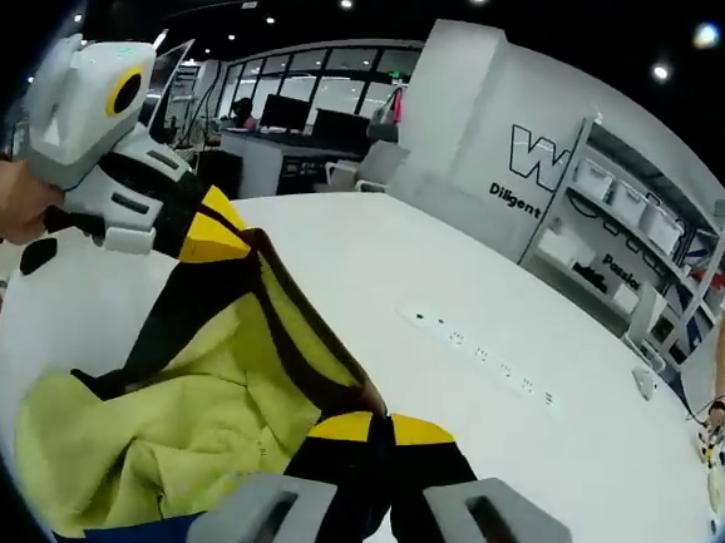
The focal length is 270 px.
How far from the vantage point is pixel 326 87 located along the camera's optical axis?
3.467 metres

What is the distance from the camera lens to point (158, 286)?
0.253m

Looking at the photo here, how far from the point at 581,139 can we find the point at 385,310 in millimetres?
1913

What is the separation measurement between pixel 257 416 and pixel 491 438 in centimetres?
21.9

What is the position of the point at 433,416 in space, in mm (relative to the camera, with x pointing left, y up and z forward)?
(-66, -137, 217)

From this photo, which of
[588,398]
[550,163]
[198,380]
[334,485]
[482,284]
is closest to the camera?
[334,485]

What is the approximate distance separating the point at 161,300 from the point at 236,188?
2.490 metres

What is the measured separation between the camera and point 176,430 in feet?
0.395

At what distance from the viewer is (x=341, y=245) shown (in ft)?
1.585

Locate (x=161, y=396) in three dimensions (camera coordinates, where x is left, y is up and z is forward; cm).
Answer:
(13.2, -7.7, 12.0)

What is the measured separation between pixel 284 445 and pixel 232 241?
0.139 metres

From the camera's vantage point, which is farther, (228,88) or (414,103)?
(228,88)

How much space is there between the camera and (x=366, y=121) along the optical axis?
9.397 feet

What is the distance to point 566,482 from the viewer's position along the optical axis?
0.151 metres

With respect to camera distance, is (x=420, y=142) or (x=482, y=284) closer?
(x=482, y=284)

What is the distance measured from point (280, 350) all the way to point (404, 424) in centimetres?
11.2

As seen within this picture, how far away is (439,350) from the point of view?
1.000ft

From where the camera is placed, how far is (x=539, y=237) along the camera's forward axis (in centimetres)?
153.6

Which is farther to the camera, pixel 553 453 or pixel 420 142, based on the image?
pixel 420 142

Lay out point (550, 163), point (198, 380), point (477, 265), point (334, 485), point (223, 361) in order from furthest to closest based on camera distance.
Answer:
1. point (550, 163)
2. point (477, 265)
3. point (223, 361)
4. point (198, 380)
5. point (334, 485)

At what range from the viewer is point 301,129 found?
2670 millimetres

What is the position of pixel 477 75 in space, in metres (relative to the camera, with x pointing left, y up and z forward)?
(-0.991, 1.809, 1.748)

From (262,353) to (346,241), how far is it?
1.133 feet
